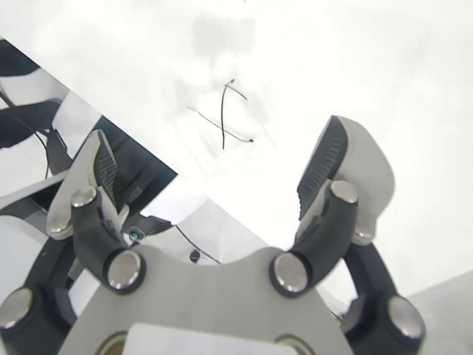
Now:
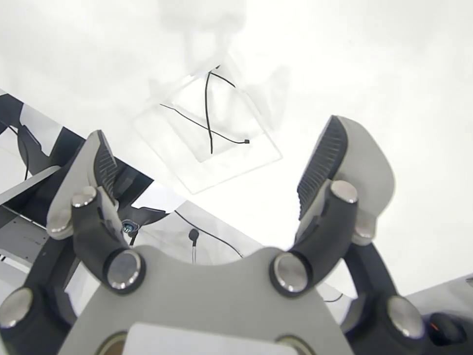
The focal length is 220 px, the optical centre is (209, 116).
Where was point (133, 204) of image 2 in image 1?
[141, 212]
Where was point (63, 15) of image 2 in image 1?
[127, 40]
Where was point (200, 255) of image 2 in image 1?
hidden
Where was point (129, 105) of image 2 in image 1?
[163, 107]
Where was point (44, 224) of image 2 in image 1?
hidden
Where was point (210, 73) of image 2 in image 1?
[226, 86]
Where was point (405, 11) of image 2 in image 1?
[366, 50]
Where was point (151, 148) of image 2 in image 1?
[176, 143]
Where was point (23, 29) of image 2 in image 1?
[97, 48]
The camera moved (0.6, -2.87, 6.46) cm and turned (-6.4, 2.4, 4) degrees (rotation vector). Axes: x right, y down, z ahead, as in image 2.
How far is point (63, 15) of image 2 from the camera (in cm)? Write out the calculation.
In image 1: (127, 40)
Lens distortion: small
Corrected for the turn = (127, 40) rotated by (6.4, -2.4, -4) degrees = (106, 16)
Shift in x = 106 - 63 = 43 px
Pixels from centre = 106 - 209 = -103 px
Depth = (focal length * move right - pixels from centre * move ahead) / shift = (220 * 0.6 - (-103) * 6.46) / 43 = (132 - (-665.38)) / 43 = 797.38 / 43 = 18.5 cm
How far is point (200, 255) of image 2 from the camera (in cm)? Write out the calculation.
In image 1: hidden, so can't triangulate
Depth: about 145.2 cm
